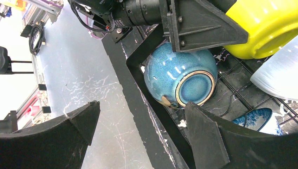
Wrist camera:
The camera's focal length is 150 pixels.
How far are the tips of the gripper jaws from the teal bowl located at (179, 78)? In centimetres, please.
My estimate: 7.8 centimetres.
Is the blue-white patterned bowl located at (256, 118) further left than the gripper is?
Nope.
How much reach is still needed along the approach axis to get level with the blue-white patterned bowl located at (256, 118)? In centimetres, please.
Roughly 2.4 centimetres ahead of the tips.
